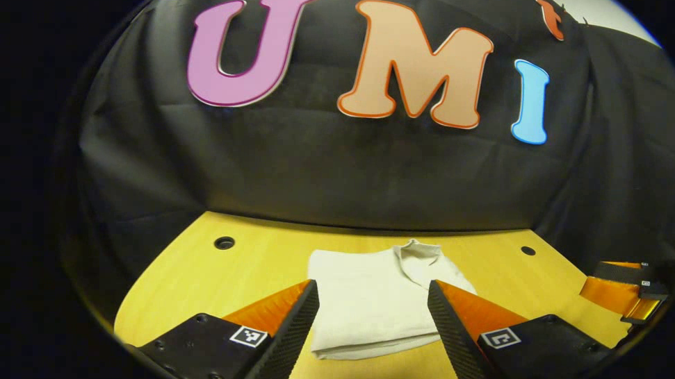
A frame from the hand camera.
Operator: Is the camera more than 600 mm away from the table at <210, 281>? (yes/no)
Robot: No.
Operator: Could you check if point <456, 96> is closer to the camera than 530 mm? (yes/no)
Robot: Yes.
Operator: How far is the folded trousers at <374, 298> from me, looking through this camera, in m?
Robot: Roughly 0.363 m from the viewpoint.
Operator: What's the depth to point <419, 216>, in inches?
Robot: Around 20.5 in.
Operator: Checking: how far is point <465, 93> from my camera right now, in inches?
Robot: Maybe 14.0 in.
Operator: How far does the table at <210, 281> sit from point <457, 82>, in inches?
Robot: Approximately 26.3 in.
